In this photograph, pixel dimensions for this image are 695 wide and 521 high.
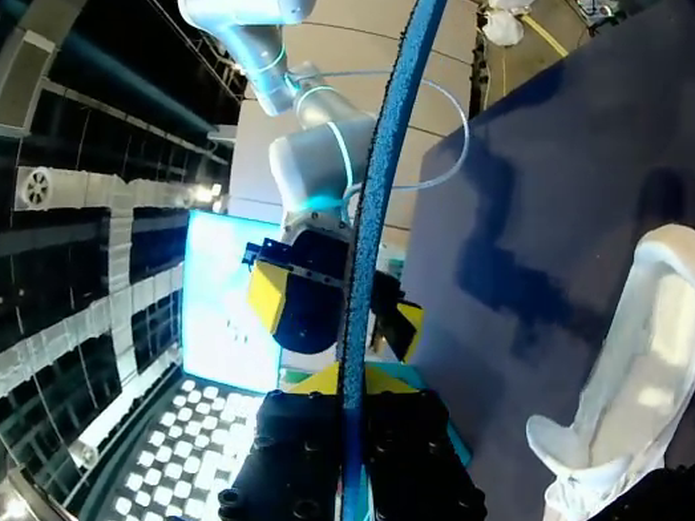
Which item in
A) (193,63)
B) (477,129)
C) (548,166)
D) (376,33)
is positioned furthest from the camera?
(193,63)

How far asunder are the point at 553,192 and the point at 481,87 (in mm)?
2310

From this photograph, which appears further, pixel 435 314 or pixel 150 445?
pixel 150 445

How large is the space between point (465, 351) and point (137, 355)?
636.8cm

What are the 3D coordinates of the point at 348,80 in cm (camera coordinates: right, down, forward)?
(0.4, -140.9, 187.9)

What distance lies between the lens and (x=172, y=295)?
5.616m

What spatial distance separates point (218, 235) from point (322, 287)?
140.5cm

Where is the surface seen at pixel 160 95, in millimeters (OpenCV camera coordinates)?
(-3269, -2843, 3430)

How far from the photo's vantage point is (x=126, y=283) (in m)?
4.105

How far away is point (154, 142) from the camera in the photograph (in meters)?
4.133

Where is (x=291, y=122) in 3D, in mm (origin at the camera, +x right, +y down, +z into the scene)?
(-425, -1035, 1913)

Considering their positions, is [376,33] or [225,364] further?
[376,33]

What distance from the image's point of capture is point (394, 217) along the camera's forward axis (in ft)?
7.178

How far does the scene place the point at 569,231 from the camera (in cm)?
26.8

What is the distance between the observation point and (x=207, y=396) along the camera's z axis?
5.434 meters

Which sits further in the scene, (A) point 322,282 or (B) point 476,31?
(B) point 476,31

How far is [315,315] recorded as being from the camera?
24.3cm

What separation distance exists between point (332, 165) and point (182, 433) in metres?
6.255

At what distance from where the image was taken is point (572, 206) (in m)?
0.266

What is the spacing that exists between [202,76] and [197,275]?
18.451 ft

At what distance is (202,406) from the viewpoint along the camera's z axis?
5.135m

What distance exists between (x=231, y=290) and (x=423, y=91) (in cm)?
206.1

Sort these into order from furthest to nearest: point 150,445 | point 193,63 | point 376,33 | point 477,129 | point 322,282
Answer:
point 193,63
point 150,445
point 376,33
point 477,129
point 322,282
